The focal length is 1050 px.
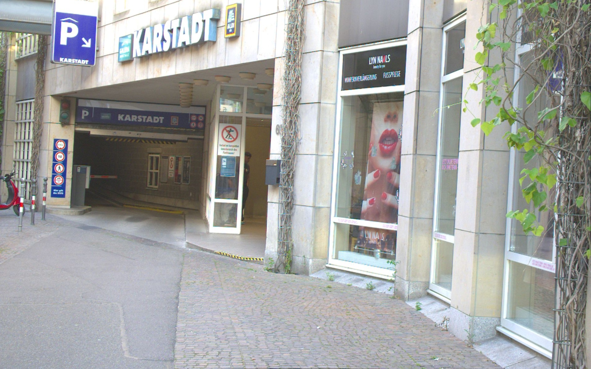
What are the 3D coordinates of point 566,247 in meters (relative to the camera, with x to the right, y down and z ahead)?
(2.07, 0.50, 7.98)

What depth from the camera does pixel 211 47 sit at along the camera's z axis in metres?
19.0

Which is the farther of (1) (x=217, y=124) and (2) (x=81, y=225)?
(1) (x=217, y=124)

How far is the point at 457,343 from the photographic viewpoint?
9.68 m

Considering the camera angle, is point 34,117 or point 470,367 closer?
point 470,367

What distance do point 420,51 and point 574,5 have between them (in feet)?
20.7

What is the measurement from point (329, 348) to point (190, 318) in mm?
2026

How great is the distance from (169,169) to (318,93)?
809 inches

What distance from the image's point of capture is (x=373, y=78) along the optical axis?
14.6 metres

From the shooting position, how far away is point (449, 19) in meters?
12.4

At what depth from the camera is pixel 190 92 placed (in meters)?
24.2

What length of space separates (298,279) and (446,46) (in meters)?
4.08

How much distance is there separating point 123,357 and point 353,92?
7.34 metres

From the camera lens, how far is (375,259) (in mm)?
14536

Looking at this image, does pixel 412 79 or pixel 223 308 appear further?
pixel 412 79

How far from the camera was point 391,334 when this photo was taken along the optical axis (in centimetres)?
1011

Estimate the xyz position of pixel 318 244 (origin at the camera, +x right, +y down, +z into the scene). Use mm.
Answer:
(358, 909, 15182)

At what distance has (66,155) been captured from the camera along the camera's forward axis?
2906 centimetres

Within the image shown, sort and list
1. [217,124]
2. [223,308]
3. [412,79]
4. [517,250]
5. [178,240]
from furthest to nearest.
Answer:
[217,124], [178,240], [412,79], [223,308], [517,250]

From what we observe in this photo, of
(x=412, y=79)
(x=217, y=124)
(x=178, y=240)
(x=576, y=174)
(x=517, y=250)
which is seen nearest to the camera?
(x=576, y=174)

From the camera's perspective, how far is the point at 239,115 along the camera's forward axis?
21.9 metres

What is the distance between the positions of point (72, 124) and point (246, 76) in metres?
11.1

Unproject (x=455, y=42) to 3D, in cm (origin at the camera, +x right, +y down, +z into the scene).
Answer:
(188, -160, 1224)
